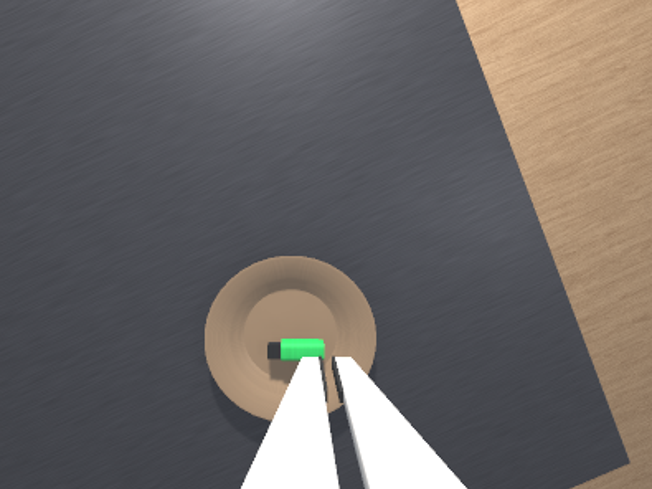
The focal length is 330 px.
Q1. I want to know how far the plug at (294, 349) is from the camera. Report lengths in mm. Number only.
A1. 322

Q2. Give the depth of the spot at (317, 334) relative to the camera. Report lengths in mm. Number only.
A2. 339

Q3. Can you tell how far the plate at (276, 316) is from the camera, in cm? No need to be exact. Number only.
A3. 33

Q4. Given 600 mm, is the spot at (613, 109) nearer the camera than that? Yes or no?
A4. no

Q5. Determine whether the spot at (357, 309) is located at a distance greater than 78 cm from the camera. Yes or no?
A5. no

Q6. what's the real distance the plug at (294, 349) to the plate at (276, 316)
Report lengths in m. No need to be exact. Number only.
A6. 0.04

